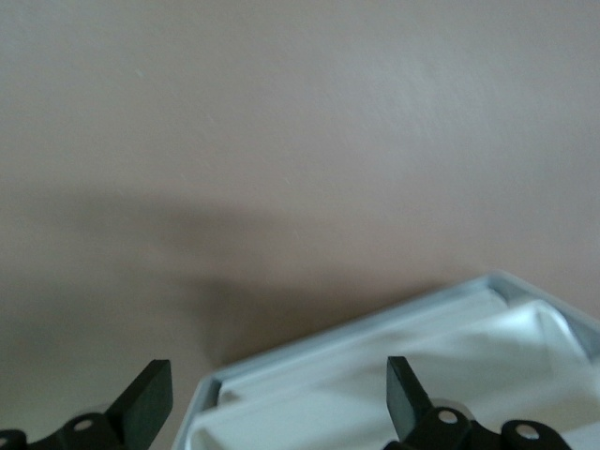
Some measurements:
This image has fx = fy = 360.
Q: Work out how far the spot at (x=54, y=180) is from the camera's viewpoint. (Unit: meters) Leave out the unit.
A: 0.299
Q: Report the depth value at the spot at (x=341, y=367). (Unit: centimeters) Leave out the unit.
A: 24.0
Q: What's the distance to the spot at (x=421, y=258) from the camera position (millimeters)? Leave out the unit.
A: 317
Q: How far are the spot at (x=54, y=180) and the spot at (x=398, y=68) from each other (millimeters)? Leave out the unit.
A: 294
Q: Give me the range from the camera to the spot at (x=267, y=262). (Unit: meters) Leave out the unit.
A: 0.317
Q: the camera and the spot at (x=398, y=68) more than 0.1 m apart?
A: Yes.
